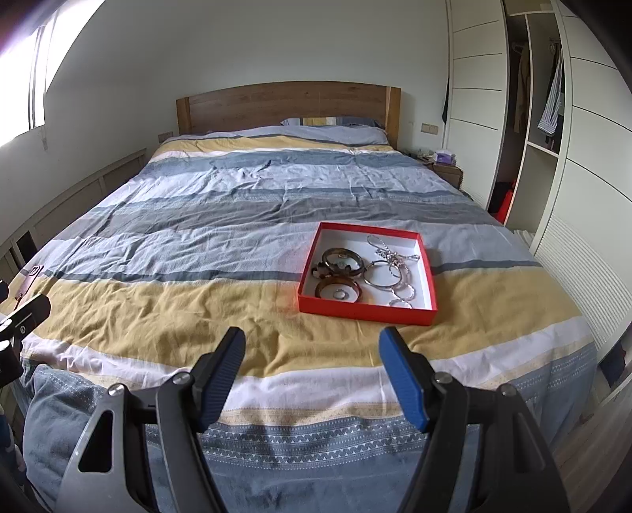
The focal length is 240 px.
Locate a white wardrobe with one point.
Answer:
(529, 118)

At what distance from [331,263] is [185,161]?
1.284 m

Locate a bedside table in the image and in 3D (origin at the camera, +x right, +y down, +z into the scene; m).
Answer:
(444,166), at (1.036, -0.783, 1.598)

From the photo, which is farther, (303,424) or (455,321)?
(455,321)

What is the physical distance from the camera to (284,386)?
0.834ft

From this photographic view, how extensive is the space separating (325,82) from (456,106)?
3.691ft

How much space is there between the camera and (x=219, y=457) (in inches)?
7.24

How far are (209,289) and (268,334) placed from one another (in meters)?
0.136

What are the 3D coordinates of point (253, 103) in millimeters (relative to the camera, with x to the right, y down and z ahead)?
(-471, -1291, 1580)

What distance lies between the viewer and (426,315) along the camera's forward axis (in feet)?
1.034

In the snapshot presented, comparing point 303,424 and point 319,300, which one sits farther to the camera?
point 319,300

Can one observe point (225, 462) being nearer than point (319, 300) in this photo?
Yes

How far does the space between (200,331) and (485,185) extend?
1.839 meters

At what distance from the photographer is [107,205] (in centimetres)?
73.7

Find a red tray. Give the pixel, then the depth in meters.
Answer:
[365, 310], 0.331 meters

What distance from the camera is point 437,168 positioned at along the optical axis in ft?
5.240

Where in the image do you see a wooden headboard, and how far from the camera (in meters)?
(288, 105), 1.600 meters

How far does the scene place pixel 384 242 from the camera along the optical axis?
486 millimetres

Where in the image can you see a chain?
(389, 252)

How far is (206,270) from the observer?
420 millimetres

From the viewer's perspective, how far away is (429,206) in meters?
0.676

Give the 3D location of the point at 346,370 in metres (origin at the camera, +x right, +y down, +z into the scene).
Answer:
(0.039, 0.123, 0.265)
